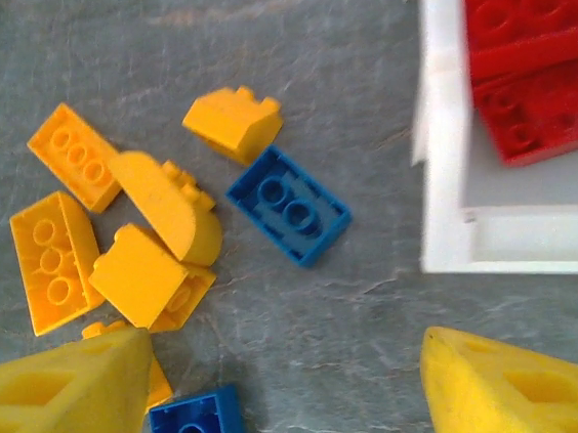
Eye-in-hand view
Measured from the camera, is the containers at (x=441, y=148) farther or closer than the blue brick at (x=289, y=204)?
closer
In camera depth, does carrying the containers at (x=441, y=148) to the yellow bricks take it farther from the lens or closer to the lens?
farther
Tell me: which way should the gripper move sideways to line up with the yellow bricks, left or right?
left
